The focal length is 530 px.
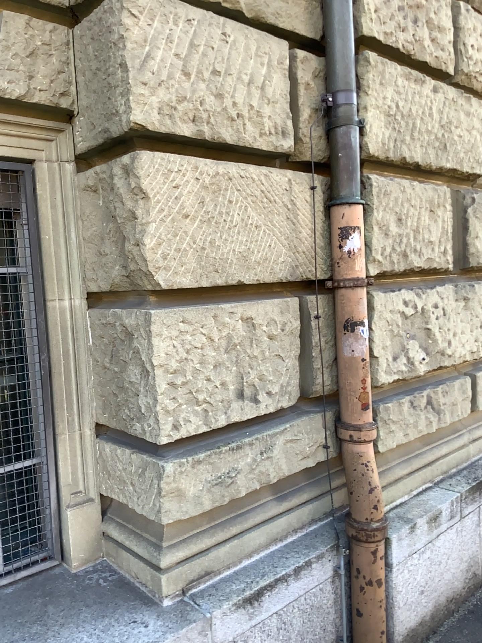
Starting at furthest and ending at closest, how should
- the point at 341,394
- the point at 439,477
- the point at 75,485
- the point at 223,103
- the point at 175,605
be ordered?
1. the point at 439,477
2. the point at 341,394
3. the point at 75,485
4. the point at 223,103
5. the point at 175,605

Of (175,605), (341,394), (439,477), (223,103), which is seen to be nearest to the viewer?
(175,605)

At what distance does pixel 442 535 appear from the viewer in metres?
2.48

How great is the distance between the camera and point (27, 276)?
6.71 ft

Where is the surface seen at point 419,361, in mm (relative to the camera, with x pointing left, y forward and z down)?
(-868, 2566, 229)

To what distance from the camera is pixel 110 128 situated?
5.93 feet

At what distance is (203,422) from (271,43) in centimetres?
147

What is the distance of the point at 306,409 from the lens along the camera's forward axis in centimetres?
222

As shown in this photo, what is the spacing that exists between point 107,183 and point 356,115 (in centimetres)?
110

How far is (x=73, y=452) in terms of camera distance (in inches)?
79.9

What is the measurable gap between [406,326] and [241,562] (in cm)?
126

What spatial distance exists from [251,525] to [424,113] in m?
2.06

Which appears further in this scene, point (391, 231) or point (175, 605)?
point (391, 231)

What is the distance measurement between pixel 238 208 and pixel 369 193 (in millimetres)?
679

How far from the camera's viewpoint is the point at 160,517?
5.82ft

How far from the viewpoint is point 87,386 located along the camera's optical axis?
2.04 meters

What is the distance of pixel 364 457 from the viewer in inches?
85.8

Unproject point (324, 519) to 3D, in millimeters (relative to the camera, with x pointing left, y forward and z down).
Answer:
(-359, 2270, 879)

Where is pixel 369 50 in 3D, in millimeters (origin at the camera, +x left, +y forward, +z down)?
(-556, 2283, -1137)

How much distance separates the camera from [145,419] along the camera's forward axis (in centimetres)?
179

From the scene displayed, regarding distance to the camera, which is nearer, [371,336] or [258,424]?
[258,424]

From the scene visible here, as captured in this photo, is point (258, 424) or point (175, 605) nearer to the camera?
point (175, 605)

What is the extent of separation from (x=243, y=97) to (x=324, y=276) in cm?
80
